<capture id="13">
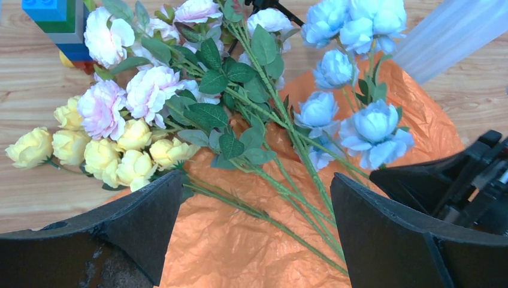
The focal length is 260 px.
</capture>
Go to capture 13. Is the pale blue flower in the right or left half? right
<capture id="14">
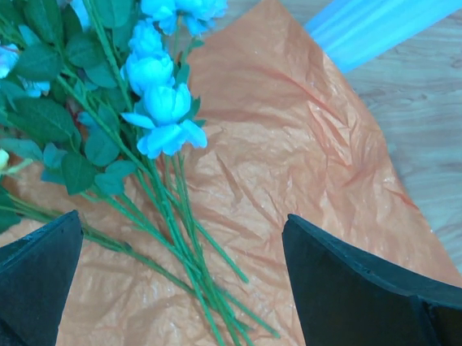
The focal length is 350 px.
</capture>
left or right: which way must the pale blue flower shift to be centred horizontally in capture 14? right
